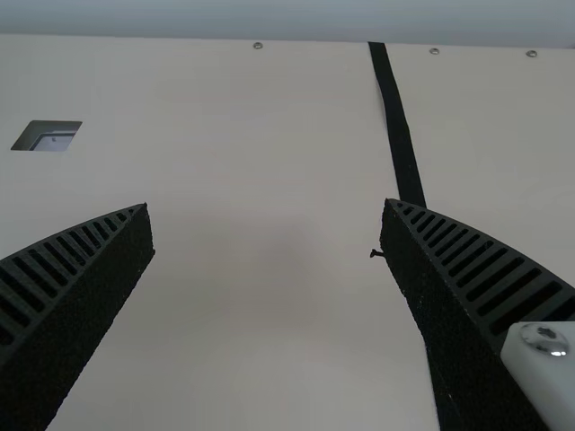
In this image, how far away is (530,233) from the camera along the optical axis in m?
0.323

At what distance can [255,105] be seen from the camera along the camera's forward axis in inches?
17.09

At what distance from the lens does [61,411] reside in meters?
0.234

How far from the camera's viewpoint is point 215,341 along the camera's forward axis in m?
0.262

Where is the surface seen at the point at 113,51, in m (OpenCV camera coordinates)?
(-0.254, -0.238, 0.507)

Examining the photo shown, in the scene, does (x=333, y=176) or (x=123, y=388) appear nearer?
(x=123, y=388)

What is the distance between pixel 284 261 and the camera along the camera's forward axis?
0.996 ft

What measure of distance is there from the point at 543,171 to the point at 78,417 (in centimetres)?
46.9

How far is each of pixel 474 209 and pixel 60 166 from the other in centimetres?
42.5

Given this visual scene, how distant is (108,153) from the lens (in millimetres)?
381

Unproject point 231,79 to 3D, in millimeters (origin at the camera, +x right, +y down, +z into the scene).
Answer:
(-76, -180, 467)

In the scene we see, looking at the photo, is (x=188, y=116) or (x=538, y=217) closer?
(x=538, y=217)

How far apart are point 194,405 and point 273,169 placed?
0.740 ft

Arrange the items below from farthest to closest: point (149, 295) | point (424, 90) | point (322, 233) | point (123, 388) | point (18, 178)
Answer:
point (424, 90)
point (18, 178)
point (322, 233)
point (149, 295)
point (123, 388)

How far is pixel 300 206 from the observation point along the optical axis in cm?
34.0

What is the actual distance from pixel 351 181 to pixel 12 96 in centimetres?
43.7

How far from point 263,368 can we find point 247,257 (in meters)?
0.093

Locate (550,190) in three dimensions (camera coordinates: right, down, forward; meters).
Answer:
(0.267, -0.025, 0.355)

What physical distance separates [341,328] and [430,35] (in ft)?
1.603

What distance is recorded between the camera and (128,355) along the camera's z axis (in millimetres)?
255

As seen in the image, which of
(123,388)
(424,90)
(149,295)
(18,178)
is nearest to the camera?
(123,388)

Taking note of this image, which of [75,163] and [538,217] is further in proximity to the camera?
[75,163]

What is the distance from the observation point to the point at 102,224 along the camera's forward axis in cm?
10.3
